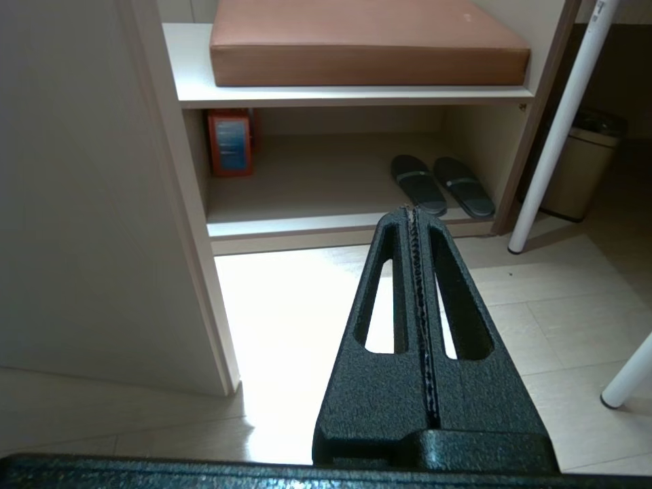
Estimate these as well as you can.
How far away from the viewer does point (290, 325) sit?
101.1 centimeters

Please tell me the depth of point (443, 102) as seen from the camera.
94.1 centimeters

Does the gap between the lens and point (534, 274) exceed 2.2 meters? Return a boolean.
false

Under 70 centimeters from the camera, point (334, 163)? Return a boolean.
false

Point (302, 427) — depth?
85.7 centimeters

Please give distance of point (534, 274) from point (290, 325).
65.7 centimeters

